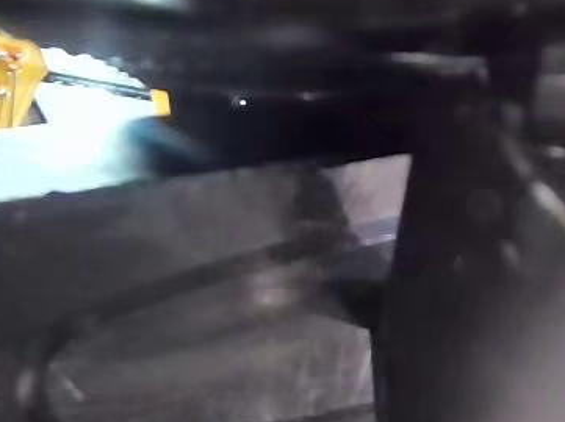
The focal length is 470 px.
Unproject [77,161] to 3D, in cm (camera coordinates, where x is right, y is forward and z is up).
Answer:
(-3.2, 7.6, 0.8)

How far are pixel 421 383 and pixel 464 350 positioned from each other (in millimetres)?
12

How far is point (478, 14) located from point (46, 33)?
0.051 metres

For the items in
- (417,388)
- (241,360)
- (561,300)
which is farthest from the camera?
(241,360)

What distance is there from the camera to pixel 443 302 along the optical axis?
0.196 ft

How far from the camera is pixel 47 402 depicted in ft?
0.285

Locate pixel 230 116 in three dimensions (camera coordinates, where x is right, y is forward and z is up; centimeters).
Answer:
(-0.9, 8.1, 1.6)

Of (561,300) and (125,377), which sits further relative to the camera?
(125,377)

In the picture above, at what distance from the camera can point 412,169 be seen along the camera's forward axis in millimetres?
65

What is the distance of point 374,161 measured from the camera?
2.96 inches

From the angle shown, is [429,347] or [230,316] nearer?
[429,347]

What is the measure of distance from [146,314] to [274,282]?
23 mm

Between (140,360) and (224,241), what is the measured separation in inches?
1.10

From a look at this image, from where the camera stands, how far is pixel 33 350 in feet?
0.267

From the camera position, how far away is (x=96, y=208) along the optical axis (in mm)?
72

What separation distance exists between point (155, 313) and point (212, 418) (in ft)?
0.098

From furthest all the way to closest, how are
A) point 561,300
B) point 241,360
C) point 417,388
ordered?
point 241,360
point 417,388
point 561,300

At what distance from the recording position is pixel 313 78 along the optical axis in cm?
6.2

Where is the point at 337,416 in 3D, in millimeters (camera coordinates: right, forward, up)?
(13, 107, -46)

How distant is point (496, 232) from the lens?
0.166 feet

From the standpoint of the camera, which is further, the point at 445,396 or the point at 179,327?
the point at 179,327

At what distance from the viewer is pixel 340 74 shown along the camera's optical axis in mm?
60
